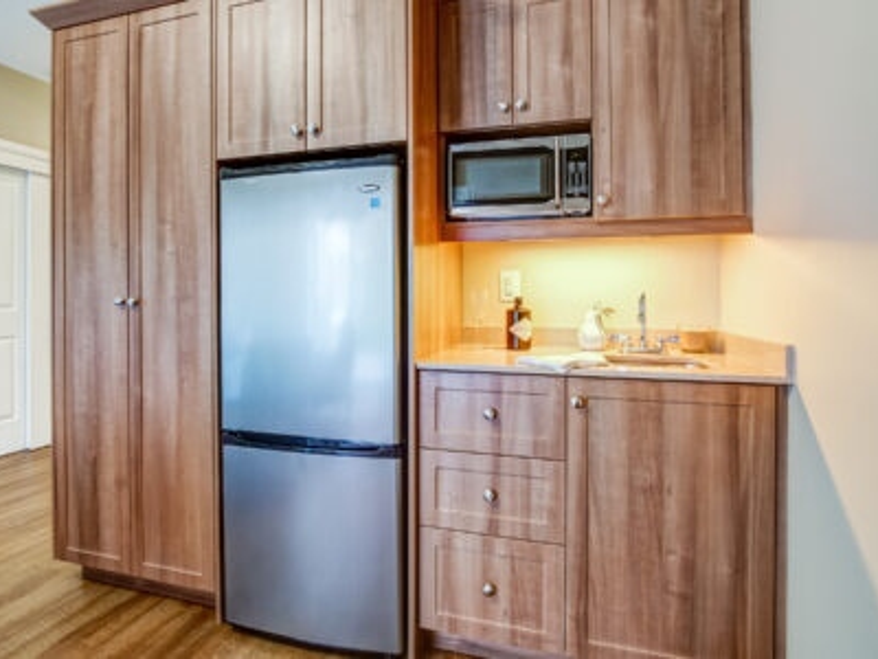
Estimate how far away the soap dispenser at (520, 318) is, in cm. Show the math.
Endpoints: (519, 296), (519, 350)
Real span ≈ 20.9 cm
Apparent span = 350 − 296 = 54 px
Focal length ≈ 570 px
Depth = focal length × real span ÷ apparent span = 570 × 20.9 ÷ 54 = 220.6 cm
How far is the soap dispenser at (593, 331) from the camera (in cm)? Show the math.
Endpoints: (599, 304), (588, 351)
Real span ≈ 17.9 cm
Apparent span = √((599 − 588)² + (351 − 304)²) = 48 px
Depth = focal length × real span ÷ apparent span = 570 × 17.9 ÷ 48 = 212.6 cm
